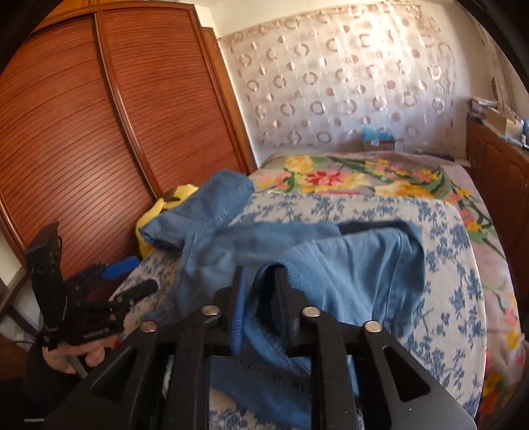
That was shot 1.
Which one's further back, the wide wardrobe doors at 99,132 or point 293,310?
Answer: wide wardrobe doors at 99,132
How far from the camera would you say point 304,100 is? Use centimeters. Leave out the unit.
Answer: 175
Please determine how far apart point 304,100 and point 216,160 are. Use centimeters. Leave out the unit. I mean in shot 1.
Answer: 121
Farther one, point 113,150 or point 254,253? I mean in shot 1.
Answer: point 113,150
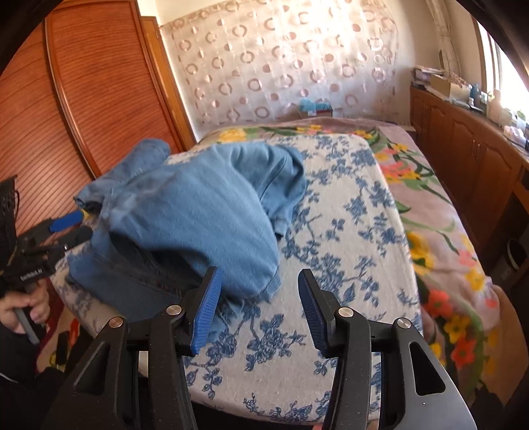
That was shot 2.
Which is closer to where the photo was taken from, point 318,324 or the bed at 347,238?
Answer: point 318,324
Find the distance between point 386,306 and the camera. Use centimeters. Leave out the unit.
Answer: 14
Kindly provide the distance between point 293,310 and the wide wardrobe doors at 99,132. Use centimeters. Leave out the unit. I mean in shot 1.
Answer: 98
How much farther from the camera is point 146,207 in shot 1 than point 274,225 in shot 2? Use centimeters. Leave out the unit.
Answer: 66
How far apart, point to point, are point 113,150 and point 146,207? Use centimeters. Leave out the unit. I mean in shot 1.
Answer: 33
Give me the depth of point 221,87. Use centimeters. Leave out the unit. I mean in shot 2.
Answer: 181
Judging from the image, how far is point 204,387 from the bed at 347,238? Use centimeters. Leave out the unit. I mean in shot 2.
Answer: 20
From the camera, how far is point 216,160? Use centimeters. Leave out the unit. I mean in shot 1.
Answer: 123
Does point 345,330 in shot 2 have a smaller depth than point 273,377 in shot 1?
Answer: Yes.
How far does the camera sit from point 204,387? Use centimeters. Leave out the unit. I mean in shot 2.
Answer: 12
